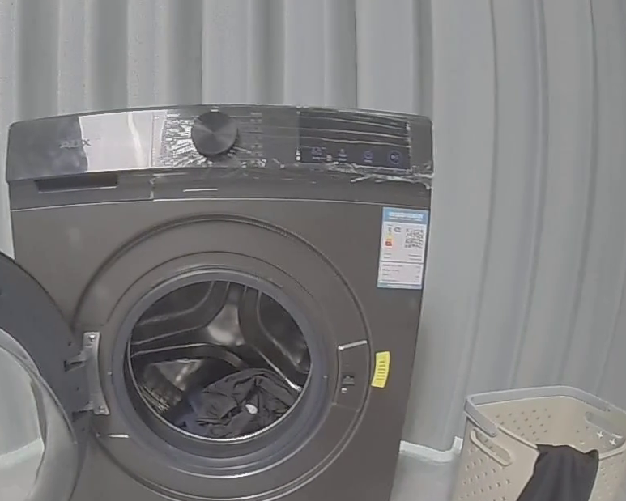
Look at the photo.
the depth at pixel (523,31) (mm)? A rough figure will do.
About 1197 mm.
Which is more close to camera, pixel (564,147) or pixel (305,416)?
Pixel (305,416).
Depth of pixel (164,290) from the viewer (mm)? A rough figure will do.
About 557 mm.
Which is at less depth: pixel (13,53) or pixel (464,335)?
Pixel (13,53).
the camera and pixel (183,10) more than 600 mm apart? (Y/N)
Y.
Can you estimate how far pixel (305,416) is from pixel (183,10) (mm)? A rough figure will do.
About 1030 mm.
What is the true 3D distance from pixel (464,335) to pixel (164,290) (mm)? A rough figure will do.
About 949 mm.
